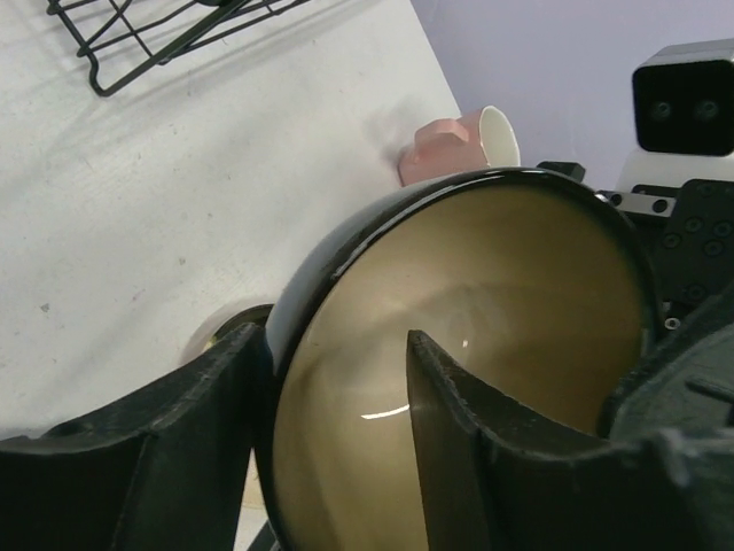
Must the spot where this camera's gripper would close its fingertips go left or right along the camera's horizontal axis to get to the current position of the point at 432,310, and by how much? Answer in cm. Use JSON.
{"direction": "right", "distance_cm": 3.0}

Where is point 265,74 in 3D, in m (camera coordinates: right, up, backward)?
(-0.090, 0.178, -0.436)

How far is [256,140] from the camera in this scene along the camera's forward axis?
1.372 feet

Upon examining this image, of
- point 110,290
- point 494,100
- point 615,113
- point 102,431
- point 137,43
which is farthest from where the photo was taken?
point 494,100

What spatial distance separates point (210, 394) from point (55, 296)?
25.0 centimetres

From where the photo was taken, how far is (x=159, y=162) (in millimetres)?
350

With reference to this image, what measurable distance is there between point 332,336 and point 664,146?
0.611 ft

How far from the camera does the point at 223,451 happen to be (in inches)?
3.98

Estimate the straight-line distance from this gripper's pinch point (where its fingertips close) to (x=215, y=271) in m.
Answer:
0.247

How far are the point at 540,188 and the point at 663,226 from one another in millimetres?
121

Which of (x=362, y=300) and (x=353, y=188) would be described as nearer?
(x=362, y=300)

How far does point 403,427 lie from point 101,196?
0.861 ft

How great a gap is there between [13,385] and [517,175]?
0.286 metres

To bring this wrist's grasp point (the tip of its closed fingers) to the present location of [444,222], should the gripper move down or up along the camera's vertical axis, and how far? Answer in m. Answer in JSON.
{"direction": "up", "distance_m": 0.033}

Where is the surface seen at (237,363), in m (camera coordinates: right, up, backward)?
(-0.030, -0.020, -0.114)

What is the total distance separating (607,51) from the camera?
24.43 inches

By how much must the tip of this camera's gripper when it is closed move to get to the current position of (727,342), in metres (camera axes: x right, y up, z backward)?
(0.121, -0.002, -0.005)

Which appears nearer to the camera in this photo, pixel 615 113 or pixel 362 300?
pixel 362 300

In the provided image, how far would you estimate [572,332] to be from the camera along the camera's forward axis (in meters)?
0.160

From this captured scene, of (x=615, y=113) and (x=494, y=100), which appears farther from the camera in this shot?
(x=494, y=100)

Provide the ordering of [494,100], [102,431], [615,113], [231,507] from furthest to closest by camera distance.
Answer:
[494,100]
[615,113]
[231,507]
[102,431]

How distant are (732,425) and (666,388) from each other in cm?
5.0

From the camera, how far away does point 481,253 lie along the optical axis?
0.148 meters

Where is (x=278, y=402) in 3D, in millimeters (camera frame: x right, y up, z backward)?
(-20, -29, -111)

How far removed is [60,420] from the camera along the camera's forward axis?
0.279m

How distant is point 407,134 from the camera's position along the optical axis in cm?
59.0

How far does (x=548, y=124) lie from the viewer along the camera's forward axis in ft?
2.311
